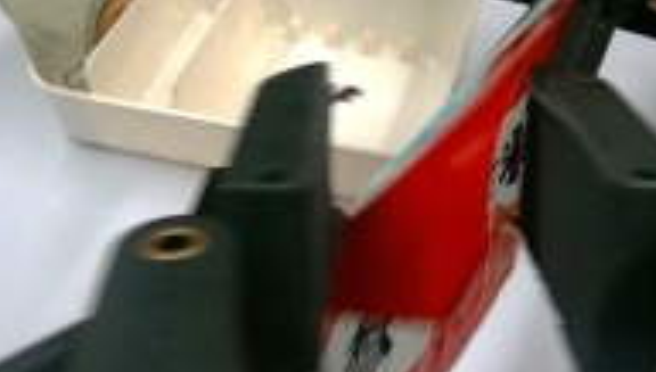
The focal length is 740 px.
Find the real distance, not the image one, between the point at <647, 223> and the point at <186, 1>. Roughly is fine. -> 45 cm
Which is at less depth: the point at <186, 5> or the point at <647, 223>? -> The point at <647, 223>
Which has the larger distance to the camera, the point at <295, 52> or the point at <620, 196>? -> The point at <295, 52>
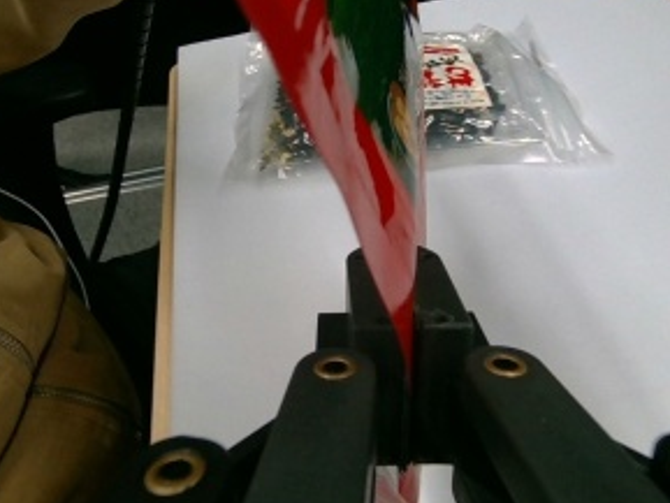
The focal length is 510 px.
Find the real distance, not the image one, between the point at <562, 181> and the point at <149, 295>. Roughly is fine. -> 34 cm
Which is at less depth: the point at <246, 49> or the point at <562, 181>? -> The point at <562, 181>
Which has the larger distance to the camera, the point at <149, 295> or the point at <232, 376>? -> The point at <149, 295>
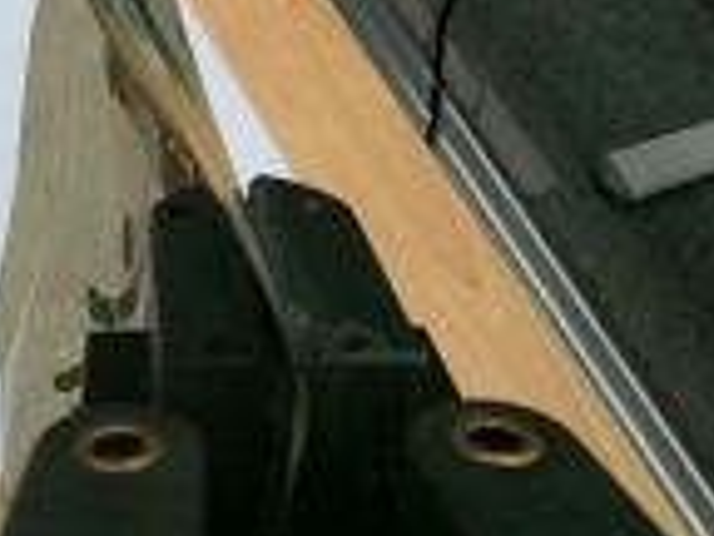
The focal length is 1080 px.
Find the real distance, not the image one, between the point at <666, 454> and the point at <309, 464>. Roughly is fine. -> 130 cm
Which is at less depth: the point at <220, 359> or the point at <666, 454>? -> The point at <220, 359>
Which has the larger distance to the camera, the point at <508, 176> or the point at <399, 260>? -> The point at <508, 176>
